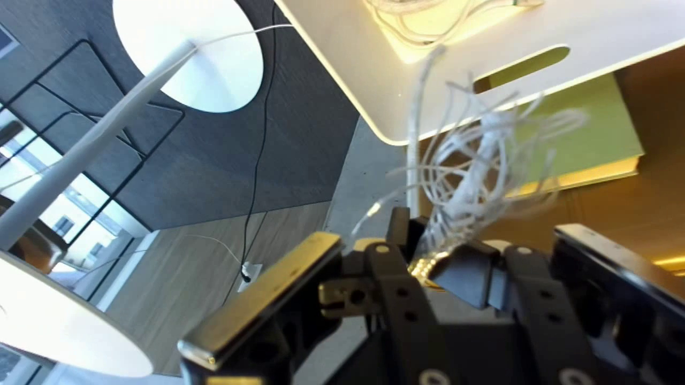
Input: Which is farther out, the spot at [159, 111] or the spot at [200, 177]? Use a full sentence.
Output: Of the spot at [159, 111] and the spot at [200, 177], the one with the larger depth is the spot at [200, 177].
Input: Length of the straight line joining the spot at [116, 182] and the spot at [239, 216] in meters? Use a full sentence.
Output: Taking depth into account, the spot at [116, 182] and the spot at [239, 216] are 0.72 m apart.
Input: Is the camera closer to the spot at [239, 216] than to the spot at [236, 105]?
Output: No
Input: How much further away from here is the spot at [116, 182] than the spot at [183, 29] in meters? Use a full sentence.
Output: Relative to the spot at [183, 29], the spot at [116, 182] is further back by 0.80 m.
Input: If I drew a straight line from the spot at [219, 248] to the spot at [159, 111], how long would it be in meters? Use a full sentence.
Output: A straight line from the spot at [219, 248] to the spot at [159, 111] would be 0.75 m long.
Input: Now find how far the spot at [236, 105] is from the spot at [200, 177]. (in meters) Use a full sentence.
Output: The spot at [236, 105] lies at a distance from the spot at [200, 177] of about 0.58 m.
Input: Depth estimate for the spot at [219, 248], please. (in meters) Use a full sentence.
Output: In this image, the depth of the spot at [219, 248] is roughly 2.06 m.
